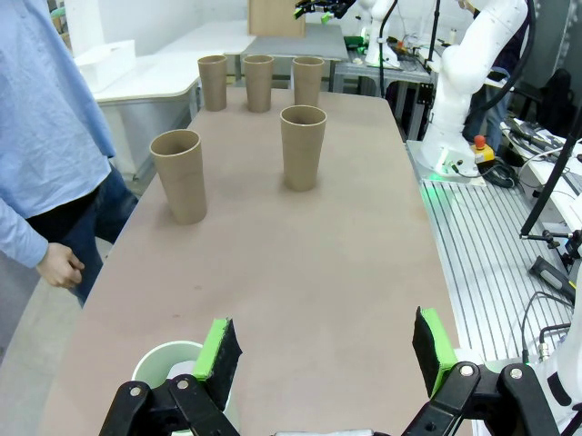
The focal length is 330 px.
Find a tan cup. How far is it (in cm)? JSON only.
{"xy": [180, 163], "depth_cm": 50.4}
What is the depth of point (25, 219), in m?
0.55
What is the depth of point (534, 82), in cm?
292.4
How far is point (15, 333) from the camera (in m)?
1.26
